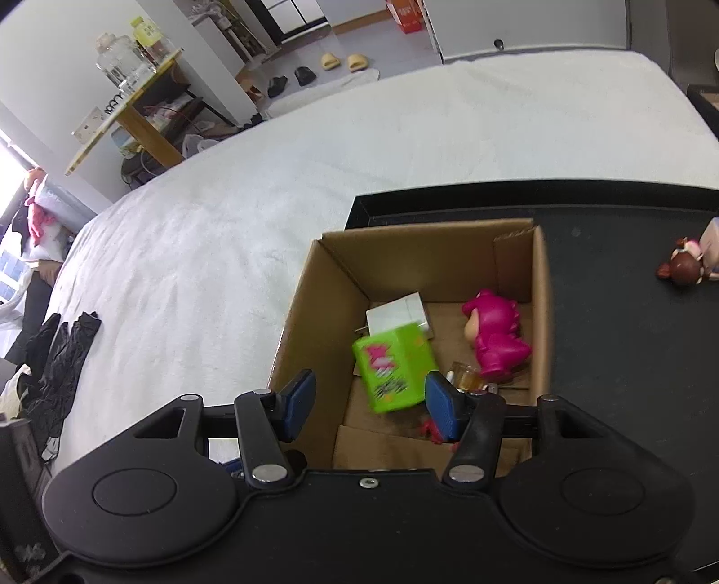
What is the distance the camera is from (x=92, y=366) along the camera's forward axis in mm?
506

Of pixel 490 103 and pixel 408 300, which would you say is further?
pixel 490 103

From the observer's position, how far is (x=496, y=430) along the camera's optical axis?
7.3 cm

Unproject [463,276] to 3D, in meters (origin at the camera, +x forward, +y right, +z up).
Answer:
(0.233, 0.068, 0.015)

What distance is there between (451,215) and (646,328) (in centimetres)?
21.6

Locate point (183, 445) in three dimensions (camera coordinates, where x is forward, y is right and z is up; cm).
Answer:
(6.1, -4.1, -3.3)

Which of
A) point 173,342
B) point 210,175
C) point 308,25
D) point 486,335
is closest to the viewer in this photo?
point 486,335

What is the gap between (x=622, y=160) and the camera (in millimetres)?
269

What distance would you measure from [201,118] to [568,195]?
1.680 meters

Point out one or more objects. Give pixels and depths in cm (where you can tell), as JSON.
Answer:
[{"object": "open cardboard box", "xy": [427, 245], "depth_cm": 21.5}, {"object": "brown-haired doll", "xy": [683, 267]}, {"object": "small glass bottle", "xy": [465, 375]}, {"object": "white box", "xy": [398, 309], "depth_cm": 26.1}, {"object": "blurred green carton", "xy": [396, 366], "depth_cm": 21.6}, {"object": "pink figurine", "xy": [496, 337], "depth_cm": 21.0}]

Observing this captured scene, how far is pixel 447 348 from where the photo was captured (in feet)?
0.816

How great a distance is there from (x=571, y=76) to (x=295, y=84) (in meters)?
1.849

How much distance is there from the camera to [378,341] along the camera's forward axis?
8.88 inches

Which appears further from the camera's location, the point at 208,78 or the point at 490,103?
the point at 208,78

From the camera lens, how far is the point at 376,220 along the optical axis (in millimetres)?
359

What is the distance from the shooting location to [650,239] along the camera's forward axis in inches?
8.86

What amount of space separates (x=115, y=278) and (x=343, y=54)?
1922 millimetres

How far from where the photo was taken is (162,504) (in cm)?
4.2
